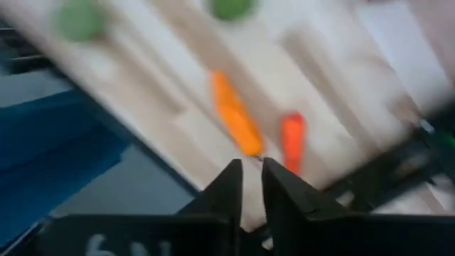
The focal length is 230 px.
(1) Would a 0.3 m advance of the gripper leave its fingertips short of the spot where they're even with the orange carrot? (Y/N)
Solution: N
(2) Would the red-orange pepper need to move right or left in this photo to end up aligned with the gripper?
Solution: left
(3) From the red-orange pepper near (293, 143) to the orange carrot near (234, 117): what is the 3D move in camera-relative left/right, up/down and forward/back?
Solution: left: 0.081 m; up: 0.034 m; back: 0.025 m
